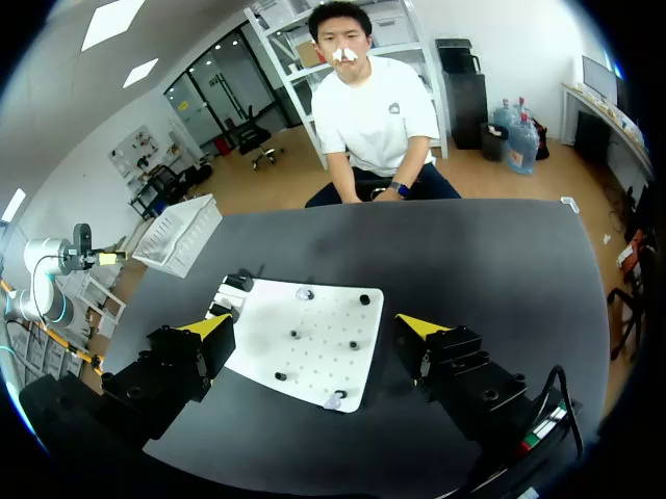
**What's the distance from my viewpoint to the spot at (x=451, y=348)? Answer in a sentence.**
The photo places the spot at (x=451, y=348) at a depth of 0.2 feet.

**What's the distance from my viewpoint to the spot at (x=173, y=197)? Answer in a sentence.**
The photo places the spot at (x=173, y=197) at a depth of 9.3 feet.

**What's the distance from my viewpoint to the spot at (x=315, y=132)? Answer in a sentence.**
The photo places the spot at (x=315, y=132) at a depth of 6.3 feet.

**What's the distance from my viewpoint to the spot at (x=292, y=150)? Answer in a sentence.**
The photo places the spot at (x=292, y=150) at a depth of 9.4 feet.

